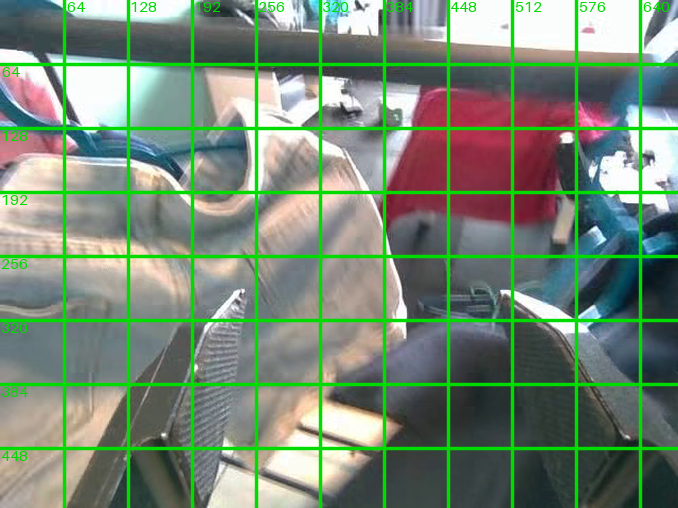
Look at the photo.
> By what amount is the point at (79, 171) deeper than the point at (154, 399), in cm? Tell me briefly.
With the point at (154, 399) set to zero depth, the point at (79, 171) sits at 15.2 cm.
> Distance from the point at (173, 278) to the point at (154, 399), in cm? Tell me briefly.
The point at (154, 399) and the point at (173, 278) are 17.4 cm apart.
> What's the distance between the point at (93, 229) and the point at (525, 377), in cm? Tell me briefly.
Between the point at (93, 229) and the point at (525, 377), the distance is 21.7 cm.
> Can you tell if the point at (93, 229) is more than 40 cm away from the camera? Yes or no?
no
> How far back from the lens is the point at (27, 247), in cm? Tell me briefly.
From where the picture was taken, the point at (27, 247) is about 20.8 cm away.
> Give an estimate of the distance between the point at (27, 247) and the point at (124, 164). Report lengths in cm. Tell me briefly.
From the point at (27, 247) to the point at (124, 164) it is 6.1 cm.
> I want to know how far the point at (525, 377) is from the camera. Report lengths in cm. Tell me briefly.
Measured from the camera, the point at (525, 377) is 9.7 cm away.
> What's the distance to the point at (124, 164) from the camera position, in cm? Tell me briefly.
In camera coordinates, the point at (124, 164) has a depth of 22.7 cm.
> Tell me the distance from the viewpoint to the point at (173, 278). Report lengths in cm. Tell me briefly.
Relative to the camera, the point at (173, 278) sits at a depth of 23.4 cm.
